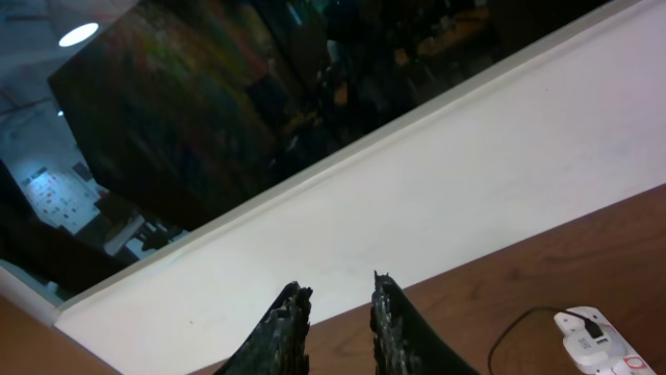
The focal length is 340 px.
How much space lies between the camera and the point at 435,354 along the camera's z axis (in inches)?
2.27

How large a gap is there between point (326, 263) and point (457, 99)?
1.489 feet

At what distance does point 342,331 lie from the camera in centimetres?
82.1

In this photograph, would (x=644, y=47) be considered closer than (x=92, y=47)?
Yes

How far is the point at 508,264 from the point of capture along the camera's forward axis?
2.372ft

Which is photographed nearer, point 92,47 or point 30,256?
point 92,47

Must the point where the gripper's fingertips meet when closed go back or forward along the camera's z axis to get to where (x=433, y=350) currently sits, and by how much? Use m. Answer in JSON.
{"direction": "back", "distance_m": 0.036}

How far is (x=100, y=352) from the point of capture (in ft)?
3.215

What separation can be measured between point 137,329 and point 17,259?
1.226 feet

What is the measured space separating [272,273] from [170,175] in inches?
13.21

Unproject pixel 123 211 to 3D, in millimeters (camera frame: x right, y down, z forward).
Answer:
(-516, 66, 840)

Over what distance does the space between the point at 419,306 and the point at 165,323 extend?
0.674 metres

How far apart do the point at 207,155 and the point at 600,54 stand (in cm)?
78.5

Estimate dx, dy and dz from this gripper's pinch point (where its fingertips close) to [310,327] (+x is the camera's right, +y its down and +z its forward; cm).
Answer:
(-5.0, 34.1, 79.9)

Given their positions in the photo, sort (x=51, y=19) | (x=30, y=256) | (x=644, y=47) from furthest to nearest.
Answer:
(x=30, y=256) > (x=51, y=19) > (x=644, y=47)

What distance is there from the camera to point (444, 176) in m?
0.685

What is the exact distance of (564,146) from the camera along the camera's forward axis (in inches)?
25.53

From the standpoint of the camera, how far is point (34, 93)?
741 mm

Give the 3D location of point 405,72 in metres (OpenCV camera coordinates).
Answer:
(0.147, -0.220, 0.655)

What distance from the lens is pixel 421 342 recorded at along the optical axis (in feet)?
0.200

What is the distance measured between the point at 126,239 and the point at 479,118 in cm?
88.3

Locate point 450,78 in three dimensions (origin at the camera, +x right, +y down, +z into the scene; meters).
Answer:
(0.234, -0.208, 0.653)

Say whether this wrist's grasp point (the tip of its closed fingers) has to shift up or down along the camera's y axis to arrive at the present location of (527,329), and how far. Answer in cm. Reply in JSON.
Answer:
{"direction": "down", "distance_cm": 22.1}

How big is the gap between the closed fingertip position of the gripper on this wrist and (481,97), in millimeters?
618

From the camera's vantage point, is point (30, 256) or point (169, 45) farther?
point (30, 256)

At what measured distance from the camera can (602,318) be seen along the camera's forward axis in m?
0.530

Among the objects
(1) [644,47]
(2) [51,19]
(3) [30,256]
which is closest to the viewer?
(1) [644,47]
